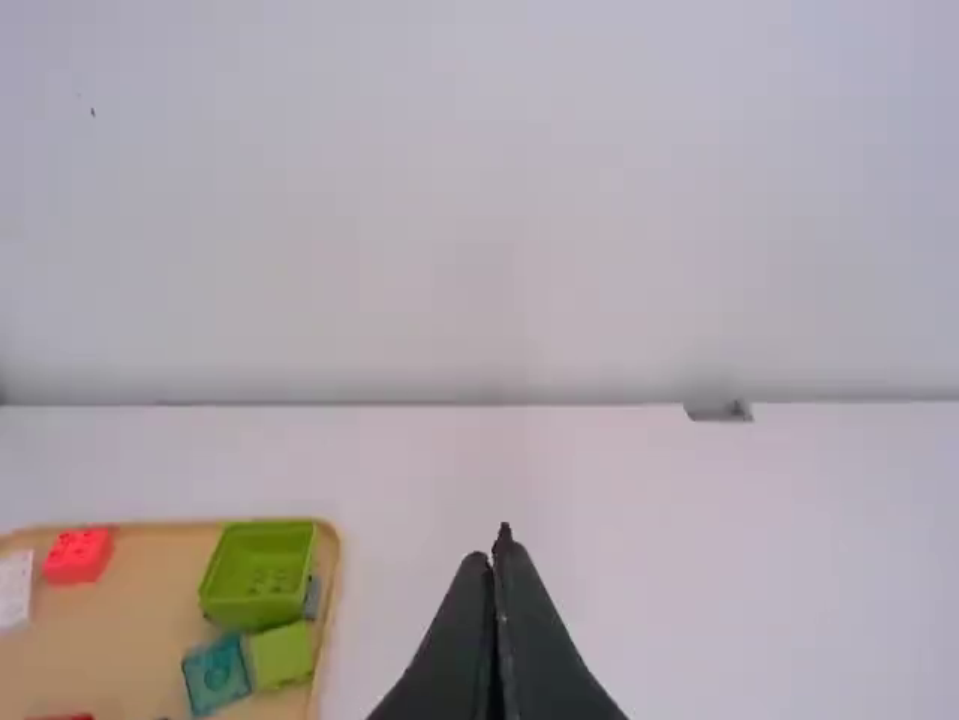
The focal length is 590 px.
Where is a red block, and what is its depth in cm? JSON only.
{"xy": [78, 555], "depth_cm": 40.9}
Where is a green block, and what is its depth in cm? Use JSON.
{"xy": [261, 573], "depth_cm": 38.9}
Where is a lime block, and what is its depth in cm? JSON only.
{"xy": [280, 656], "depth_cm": 34.7}
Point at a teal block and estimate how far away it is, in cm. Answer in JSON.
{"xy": [218, 672], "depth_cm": 34.4}
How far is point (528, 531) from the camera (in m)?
0.466
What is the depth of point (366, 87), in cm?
47.3
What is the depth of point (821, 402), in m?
0.652
